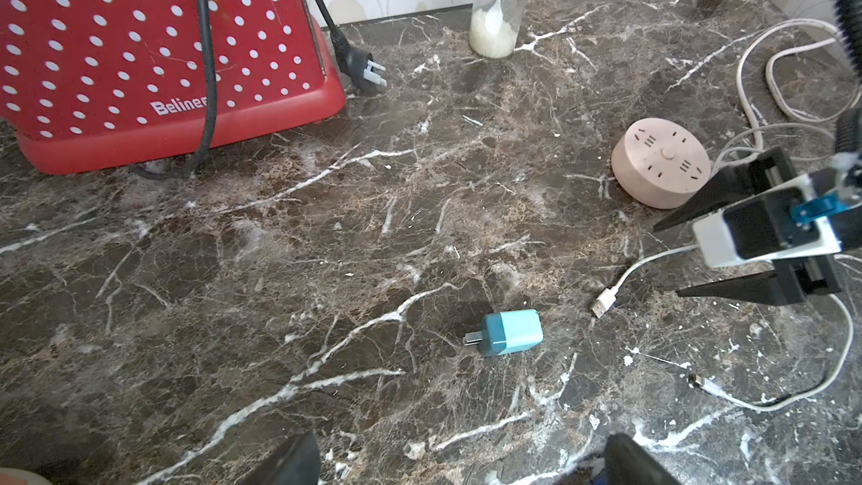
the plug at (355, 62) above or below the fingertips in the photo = above
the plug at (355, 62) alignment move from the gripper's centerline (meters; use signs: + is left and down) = (0.115, -0.113)
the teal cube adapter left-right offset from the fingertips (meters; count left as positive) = -0.039
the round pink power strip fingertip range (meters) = 0.373
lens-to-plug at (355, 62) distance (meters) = 0.359
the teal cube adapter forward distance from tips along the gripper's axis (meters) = 0.143
